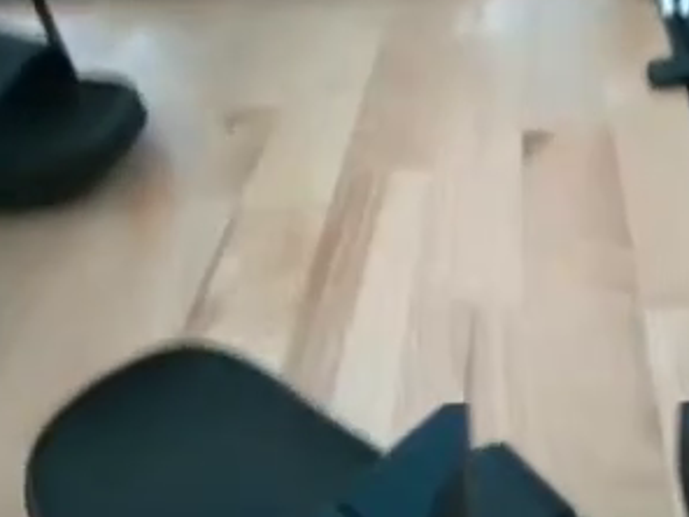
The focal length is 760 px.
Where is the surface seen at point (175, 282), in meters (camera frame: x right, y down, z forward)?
(-0.071, 0.011, 0.350)

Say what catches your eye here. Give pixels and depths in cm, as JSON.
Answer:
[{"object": "slanted slide", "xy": [187, 462], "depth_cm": 23.7}]

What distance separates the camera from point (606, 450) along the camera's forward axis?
0.23 metres

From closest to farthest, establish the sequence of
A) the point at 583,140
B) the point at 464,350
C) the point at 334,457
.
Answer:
the point at 334,457, the point at 464,350, the point at 583,140

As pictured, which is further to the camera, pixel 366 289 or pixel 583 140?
pixel 583 140

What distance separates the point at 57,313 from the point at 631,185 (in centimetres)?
25.9

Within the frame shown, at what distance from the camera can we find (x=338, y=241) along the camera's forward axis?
34.8cm

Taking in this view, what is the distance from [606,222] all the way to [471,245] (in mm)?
60

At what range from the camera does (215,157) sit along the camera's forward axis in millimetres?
423

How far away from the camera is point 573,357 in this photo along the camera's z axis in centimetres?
26.2

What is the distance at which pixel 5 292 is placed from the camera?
1.212 ft

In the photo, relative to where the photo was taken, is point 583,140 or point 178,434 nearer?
point 178,434

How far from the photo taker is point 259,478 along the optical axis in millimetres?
227

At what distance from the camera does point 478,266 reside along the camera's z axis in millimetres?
315

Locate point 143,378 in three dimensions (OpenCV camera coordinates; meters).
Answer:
(-0.064, 0.039, 0.263)

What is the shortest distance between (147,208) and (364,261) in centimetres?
12.5

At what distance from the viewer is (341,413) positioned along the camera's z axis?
27.2 cm

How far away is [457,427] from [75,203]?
0.35 m
